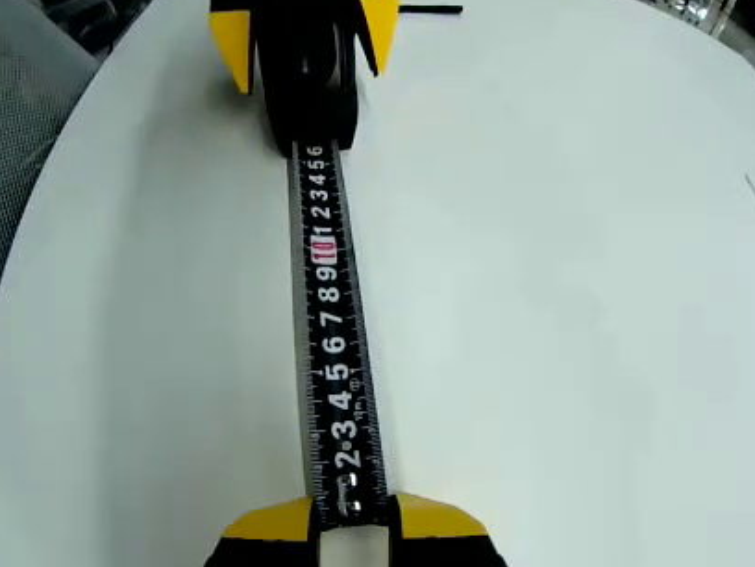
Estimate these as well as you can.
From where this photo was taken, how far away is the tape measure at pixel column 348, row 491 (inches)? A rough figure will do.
4 in
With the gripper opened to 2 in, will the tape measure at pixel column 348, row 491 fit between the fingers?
Yes
